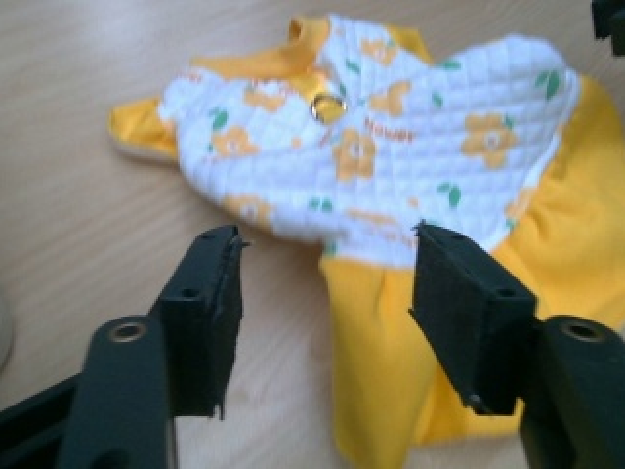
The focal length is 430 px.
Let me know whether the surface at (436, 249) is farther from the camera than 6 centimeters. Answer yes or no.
Yes

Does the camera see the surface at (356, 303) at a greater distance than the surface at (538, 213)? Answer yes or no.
No

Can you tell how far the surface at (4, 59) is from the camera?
Around 30.9 centimeters

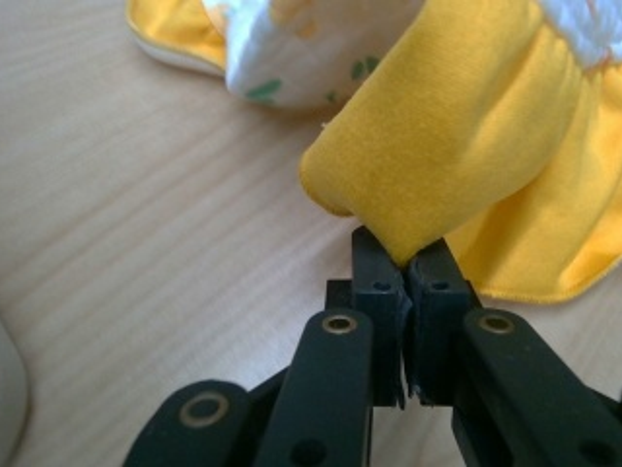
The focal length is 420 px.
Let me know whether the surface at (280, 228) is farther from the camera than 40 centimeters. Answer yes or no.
No

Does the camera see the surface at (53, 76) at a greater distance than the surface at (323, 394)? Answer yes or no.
Yes

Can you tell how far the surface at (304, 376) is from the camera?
Around 6.1 centimeters

